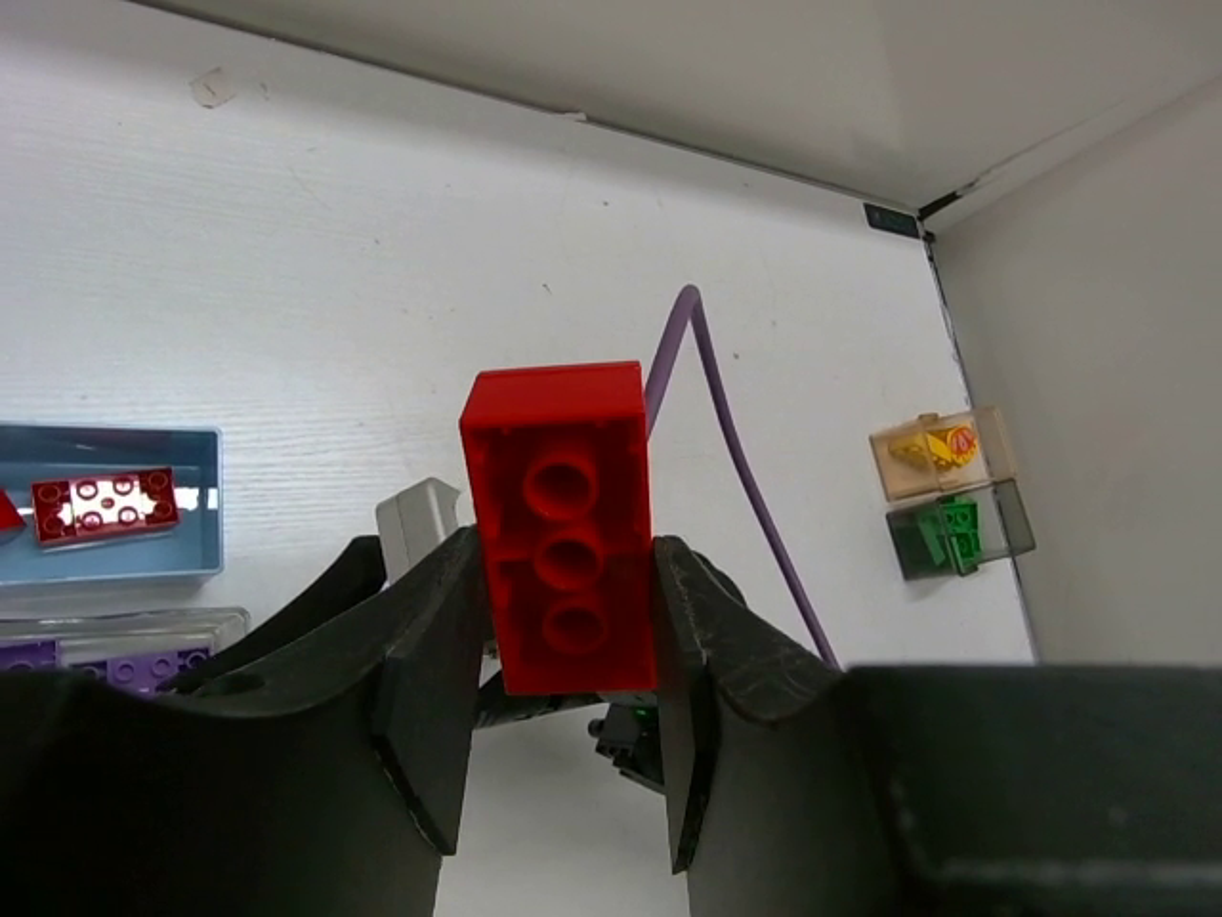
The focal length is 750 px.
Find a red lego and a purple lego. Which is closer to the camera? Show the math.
Red lego: at (554, 434), depth ≈ 12.8 cm
Purple lego: at (31, 650), depth ≈ 35.8 cm
Comparison: 12.8 < 35.8
Closer to the camera: red lego
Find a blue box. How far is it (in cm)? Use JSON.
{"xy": [35, 453], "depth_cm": 37.4}
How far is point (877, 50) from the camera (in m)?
0.67
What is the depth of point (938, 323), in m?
0.94
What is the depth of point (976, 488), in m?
0.80
